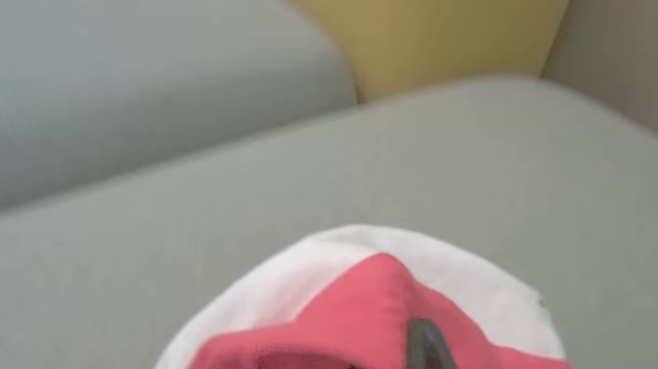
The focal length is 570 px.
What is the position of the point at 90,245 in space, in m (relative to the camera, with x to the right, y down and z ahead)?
(-0.143, 0.038, 0.357)

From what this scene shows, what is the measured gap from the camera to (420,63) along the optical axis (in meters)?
0.739

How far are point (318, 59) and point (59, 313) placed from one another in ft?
1.612

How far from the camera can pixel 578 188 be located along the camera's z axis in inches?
18.58

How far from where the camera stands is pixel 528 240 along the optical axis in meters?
0.398

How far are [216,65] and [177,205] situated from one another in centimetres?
28.5

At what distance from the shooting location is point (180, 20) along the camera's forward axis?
2.255ft

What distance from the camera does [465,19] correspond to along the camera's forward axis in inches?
27.92

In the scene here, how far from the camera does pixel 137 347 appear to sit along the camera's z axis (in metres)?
0.289

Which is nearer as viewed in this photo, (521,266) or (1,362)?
(1,362)

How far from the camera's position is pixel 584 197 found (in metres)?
0.460

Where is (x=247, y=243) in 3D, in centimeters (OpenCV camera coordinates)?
(-5.1, 3.8, 36.6)

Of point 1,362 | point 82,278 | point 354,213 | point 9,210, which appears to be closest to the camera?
point 1,362

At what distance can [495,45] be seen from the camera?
0.757 m

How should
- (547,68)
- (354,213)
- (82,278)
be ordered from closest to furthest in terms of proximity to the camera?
(82,278) < (354,213) < (547,68)

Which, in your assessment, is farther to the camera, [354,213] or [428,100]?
[428,100]

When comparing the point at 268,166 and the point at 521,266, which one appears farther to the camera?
the point at 268,166

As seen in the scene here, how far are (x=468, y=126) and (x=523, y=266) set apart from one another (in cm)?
20.7

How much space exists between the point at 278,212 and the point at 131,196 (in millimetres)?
101

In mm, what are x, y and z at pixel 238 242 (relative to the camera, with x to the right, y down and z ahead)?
(-57, 37, 365)

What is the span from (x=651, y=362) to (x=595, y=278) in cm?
7.2

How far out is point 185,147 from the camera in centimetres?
61.7
